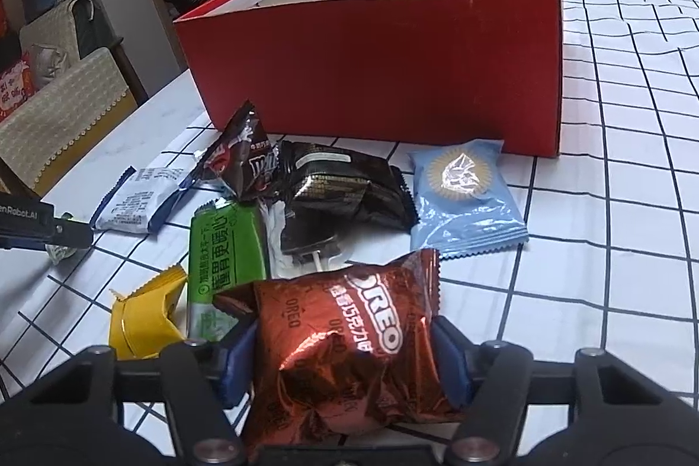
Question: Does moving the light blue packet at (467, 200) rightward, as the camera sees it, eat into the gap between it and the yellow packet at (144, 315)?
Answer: no

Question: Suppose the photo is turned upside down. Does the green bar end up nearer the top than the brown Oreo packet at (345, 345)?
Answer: no

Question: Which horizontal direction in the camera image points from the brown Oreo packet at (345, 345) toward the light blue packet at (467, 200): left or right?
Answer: right

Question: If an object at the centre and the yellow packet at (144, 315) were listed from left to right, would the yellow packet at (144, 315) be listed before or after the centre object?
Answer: before

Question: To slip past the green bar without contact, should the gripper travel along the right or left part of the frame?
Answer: right

